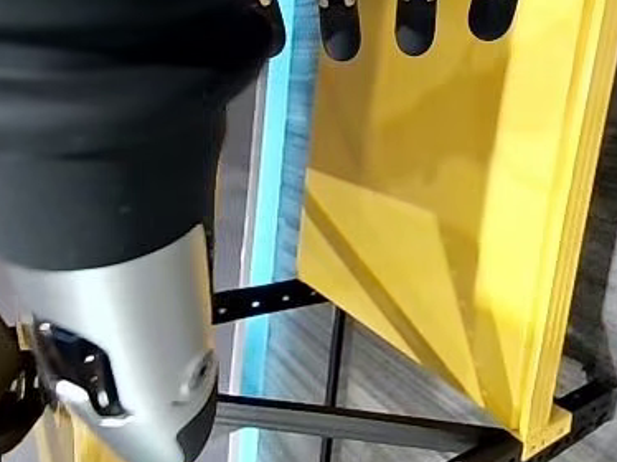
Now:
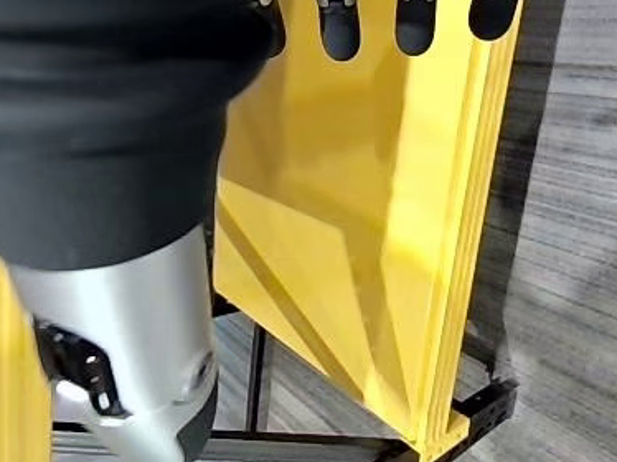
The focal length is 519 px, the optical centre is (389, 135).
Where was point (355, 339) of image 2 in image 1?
[452, 322]
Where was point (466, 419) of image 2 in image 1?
[568, 414]
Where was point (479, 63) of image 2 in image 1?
[593, 26]
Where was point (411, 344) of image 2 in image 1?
[515, 324]
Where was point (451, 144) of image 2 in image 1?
[561, 112]
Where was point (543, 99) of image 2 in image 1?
out of view
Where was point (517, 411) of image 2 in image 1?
out of view
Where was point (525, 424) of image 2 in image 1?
out of view
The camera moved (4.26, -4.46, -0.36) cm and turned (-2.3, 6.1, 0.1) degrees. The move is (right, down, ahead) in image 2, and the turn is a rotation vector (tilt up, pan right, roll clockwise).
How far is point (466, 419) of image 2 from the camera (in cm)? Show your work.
Same point in image 1: (568, 414)
Lens distortion: small
Corrected for the turn = (568, 414) rotated by (2.3, -6.1, -0.1) degrees = (506, 380)
Disparity in x = 506 - 466 = 40 px
Pixels from centre = 506 - 389 = 117 px
Depth = (focal length * move right - pixels from centre * move ahead) / disparity = (519 * 4.26 - 117 * (-0.36)) / 40 = (2210.94 - (-42.12)) / 40 = 2253.06 / 40 = 56.3 cm
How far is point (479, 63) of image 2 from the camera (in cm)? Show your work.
Same point in image 1: (593, 26)
Lens distortion: small
Corrected for the turn = (593, 26) rotated by (2.3, -6.1, -0.1) degrees = (533, 8)
Disparity in y = 8 - 63 = -55 px
Pixels from centre = 8 - 135 = -127 px
Depth = (focal length * move down - pixels from centre * move ahead) / disparity = (519 * (-4.46) - (-127) * (-0.36)) / (-55) = (-2314.74 - 45.72) / (-55) = -2360.46 / (-55) = 42.9 cm
